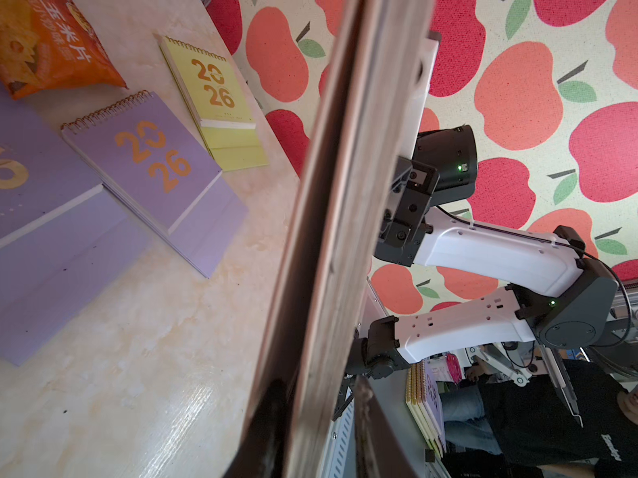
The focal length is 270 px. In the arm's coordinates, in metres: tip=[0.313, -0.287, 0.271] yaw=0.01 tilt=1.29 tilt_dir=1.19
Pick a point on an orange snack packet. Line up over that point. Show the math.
Orange snack packet: pixel (36, 41)
Spot straight below the gripper: (65, 421)
Offset right in the picture ≈ -0.160 m
Offset up in the picture ≈ 0.277 m
Picture right, in the arm's axes = (cos(yaw), sin(yaw)) = (cos(0.01), sin(0.01)) = (1.000, 0.010)
Picture up, in the arm's axes = (-sin(yaw), cos(yaw)) = (-0.010, 1.000)
Move = offset right × picture right + offset up × picture up = -0.160 × (1.000, 0.010) + 0.277 × (-0.010, 1.000) = (-0.163, 0.275) m
Target = tip + move = (0.313, -0.287) + (-0.163, 0.275) = (0.150, -0.012) m
Distance to move = √((-0.163)² + 0.275²) = 0.320 m
Lined up to begin with (within 0.02 m)? 0.320 ≥ 0.02, so no
